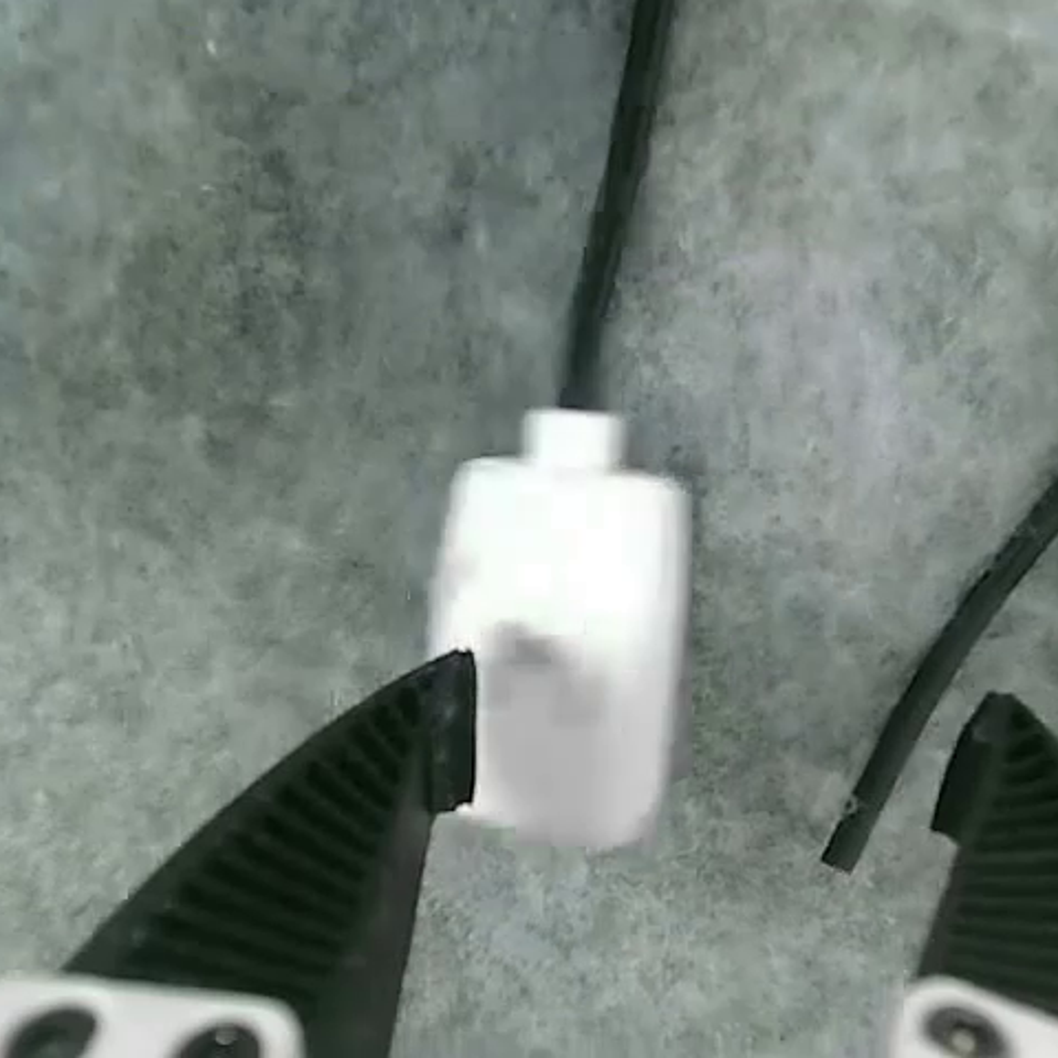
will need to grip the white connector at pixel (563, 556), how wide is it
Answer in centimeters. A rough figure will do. My estimate is 4 centimetres.
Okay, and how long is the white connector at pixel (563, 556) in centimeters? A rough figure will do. Best guess, 7 centimetres.
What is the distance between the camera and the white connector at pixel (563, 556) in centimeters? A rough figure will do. It's about 14 centimetres away.
